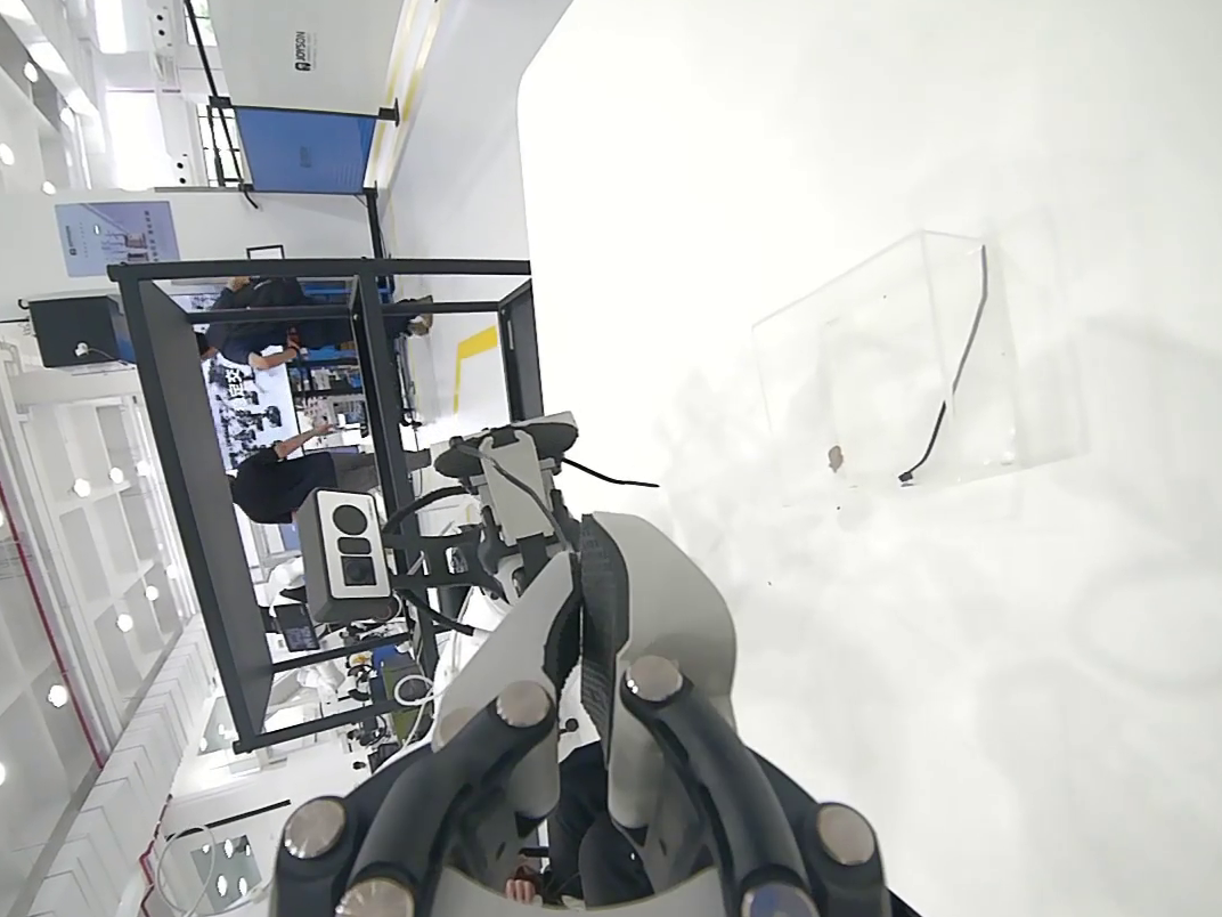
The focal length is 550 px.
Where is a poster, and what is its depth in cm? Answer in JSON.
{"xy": [111, 232], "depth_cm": 334.3}
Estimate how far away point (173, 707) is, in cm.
423.7
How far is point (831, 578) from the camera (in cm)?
31.2
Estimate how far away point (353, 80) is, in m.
2.96
